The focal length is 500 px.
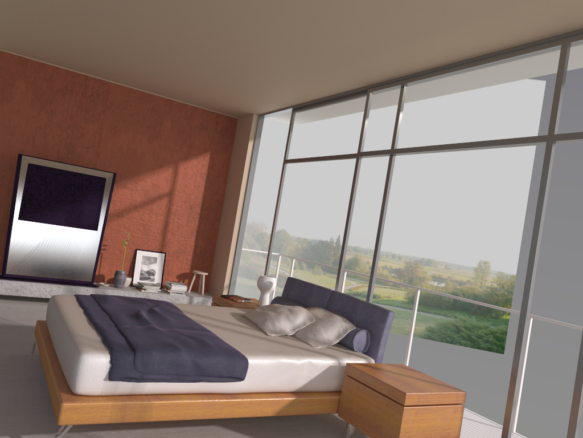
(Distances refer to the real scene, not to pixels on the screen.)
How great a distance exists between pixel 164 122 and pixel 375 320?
4.93 m

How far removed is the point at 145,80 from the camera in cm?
688

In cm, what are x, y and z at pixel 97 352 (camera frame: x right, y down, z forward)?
(-113, 78, 293)

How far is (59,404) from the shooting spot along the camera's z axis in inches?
109

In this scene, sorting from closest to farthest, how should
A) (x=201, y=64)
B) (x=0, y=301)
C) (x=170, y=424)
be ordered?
(x=170, y=424)
(x=201, y=64)
(x=0, y=301)

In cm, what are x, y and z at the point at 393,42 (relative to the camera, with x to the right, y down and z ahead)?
(86, -149, 426)

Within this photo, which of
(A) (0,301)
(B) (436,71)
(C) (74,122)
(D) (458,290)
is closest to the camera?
(B) (436,71)

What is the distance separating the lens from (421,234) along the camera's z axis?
23.8m

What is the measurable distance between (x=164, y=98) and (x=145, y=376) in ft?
18.1

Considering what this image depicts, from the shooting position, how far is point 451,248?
23.5m

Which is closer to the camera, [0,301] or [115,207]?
[0,301]

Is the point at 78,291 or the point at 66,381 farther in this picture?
the point at 78,291

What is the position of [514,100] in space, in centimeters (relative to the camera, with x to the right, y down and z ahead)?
(1036, -552, 2348)

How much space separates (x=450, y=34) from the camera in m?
3.93

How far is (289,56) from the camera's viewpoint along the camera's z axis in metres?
5.01

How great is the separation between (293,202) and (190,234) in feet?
55.5

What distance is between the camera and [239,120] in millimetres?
8225

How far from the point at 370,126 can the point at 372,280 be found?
20.3 m

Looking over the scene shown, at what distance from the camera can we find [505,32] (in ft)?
12.3

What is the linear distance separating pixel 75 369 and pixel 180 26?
323 cm

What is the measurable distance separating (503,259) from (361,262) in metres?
6.47

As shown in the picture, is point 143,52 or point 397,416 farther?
point 143,52

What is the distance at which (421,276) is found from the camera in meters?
23.7
